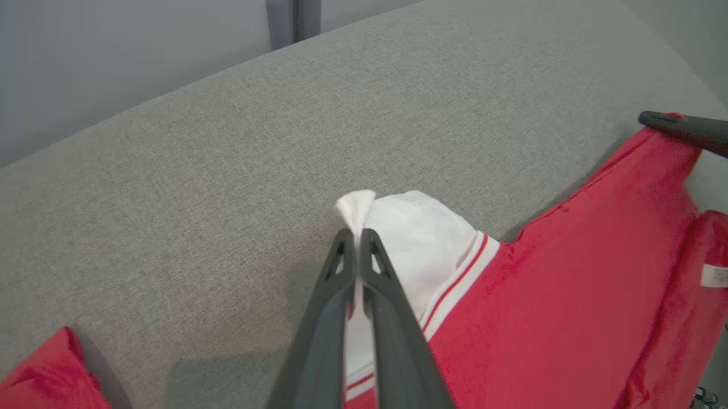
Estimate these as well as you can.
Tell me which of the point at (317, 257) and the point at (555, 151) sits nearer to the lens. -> The point at (317, 257)
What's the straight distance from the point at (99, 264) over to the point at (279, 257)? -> 10.4 centimeters
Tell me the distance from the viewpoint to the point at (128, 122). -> 20.4 centimeters
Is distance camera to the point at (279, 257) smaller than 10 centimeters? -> No
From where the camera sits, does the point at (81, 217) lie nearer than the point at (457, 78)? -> Yes
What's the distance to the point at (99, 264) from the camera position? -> 15.9 centimeters
